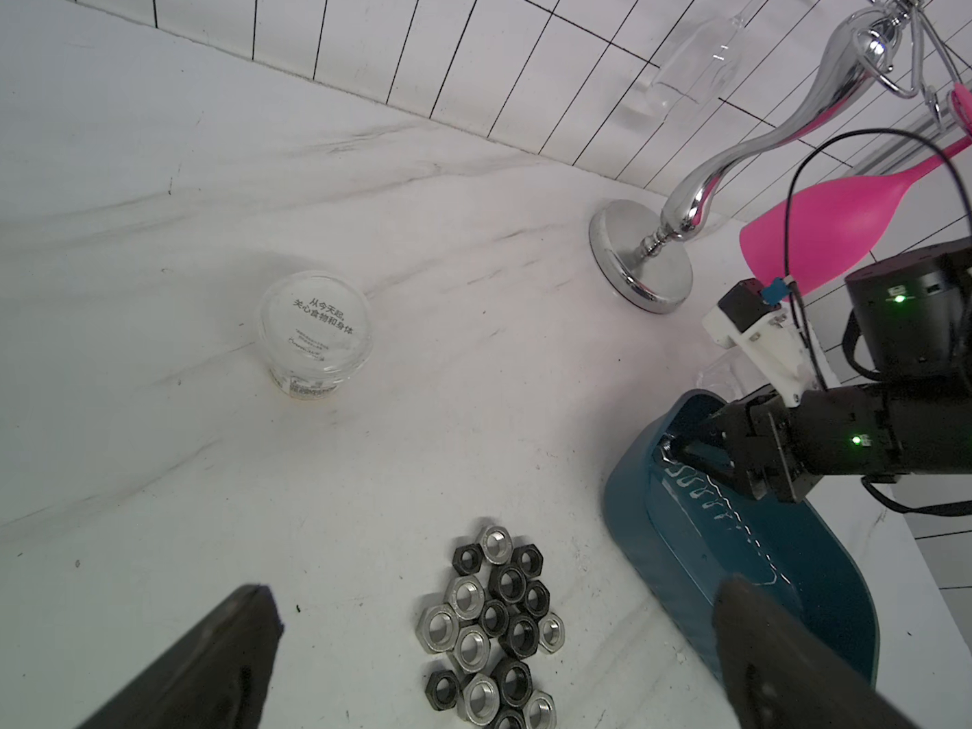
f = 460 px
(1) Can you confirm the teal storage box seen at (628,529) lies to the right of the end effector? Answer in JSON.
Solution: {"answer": true}
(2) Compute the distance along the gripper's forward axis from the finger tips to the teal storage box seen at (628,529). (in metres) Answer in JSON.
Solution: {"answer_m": 0.196}
